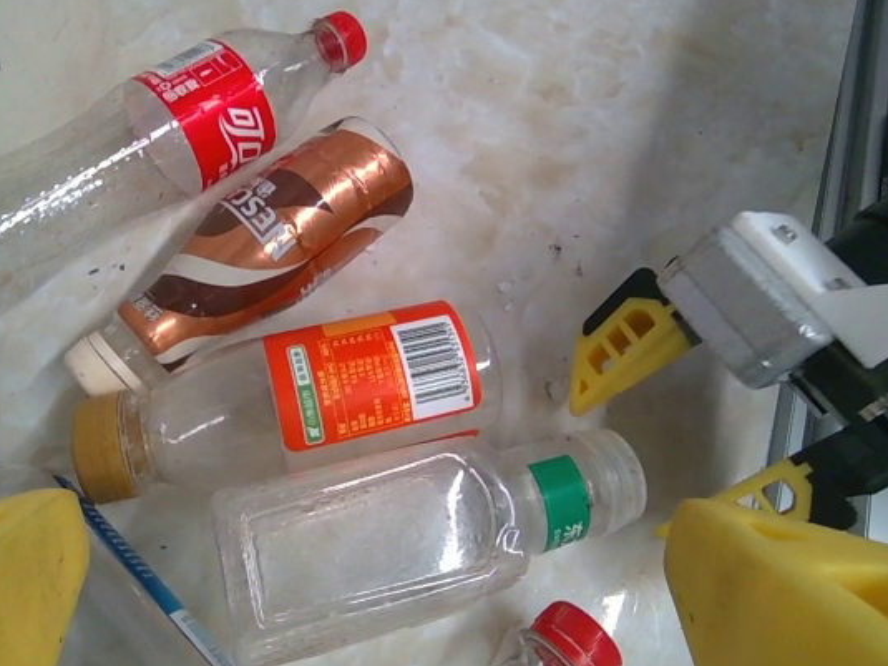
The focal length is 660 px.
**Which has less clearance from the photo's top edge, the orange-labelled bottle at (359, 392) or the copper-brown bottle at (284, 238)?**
the copper-brown bottle

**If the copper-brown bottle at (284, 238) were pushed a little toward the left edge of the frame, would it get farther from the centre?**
yes

